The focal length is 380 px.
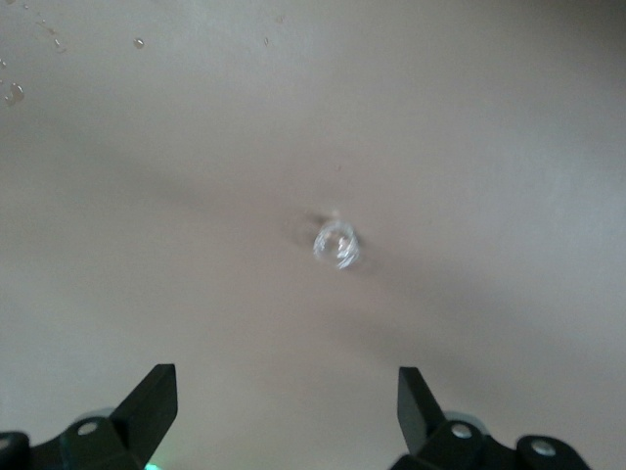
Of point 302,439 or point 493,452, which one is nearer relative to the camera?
point 493,452

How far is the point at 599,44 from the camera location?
1.331 ft

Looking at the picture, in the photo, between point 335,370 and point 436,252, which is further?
point 335,370

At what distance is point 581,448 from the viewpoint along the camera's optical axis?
1.747ft

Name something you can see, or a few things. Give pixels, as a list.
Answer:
- glass (337, 244)

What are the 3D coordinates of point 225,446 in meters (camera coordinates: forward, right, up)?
(0.584, -0.140, -0.325)

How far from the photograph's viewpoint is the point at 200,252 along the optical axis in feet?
1.660

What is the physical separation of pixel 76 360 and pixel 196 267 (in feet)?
0.829

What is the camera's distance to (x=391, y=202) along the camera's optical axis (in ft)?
1.536

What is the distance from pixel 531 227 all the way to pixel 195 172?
16.70 inches

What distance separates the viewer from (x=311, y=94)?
1.457 feet

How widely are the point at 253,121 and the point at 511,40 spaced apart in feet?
0.993

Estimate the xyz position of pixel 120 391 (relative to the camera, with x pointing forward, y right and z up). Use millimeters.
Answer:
(574, -298, -236)

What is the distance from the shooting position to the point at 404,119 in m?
0.442

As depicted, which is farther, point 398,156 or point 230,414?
point 230,414

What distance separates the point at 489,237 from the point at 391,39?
10.31 inches

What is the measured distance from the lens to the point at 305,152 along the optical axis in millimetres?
461

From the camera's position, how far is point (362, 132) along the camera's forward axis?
450 millimetres
